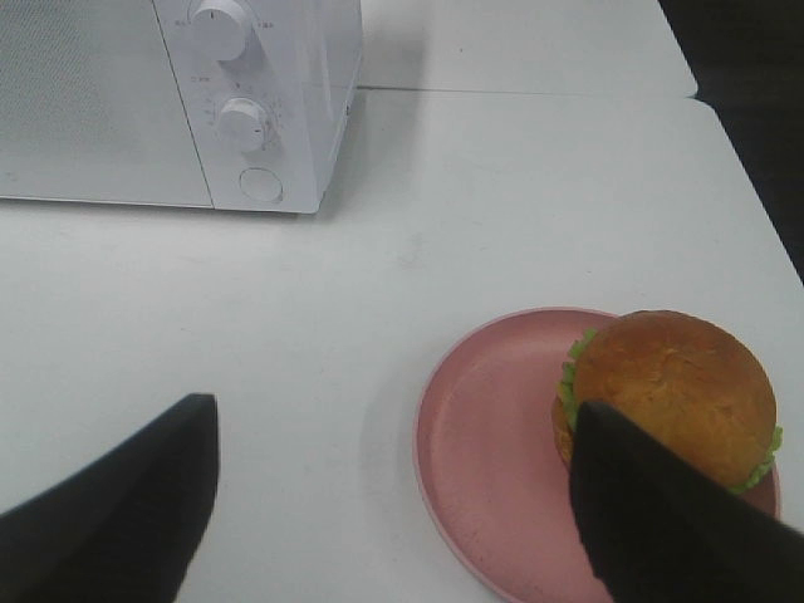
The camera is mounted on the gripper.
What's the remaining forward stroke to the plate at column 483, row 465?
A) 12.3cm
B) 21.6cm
B

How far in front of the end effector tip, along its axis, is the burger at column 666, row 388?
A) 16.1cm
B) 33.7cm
A

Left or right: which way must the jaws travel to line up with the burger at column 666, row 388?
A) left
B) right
B

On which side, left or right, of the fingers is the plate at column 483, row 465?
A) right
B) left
A

